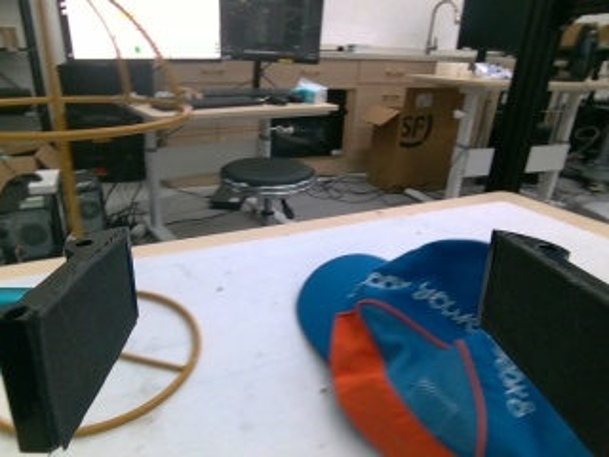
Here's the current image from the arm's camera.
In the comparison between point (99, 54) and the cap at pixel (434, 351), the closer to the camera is the cap at pixel (434, 351).
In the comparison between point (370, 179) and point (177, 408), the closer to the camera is point (177, 408).
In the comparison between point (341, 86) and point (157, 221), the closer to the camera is point (157, 221).
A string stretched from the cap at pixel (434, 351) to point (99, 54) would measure 1.6 m.
